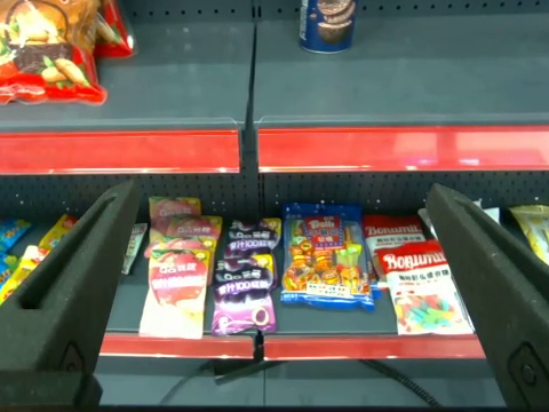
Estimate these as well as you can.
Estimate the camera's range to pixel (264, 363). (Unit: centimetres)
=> Somewhere near 92.7 centimetres.
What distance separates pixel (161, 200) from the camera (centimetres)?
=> 80.2 centimetres or so.
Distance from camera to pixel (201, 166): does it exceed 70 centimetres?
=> No.
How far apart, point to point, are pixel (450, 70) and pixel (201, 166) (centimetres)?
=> Around 29.7 centimetres.
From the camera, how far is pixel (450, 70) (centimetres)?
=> Estimated at 42.8 centimetres.
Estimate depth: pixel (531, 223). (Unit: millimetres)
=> About 786 millimetres from the camera.
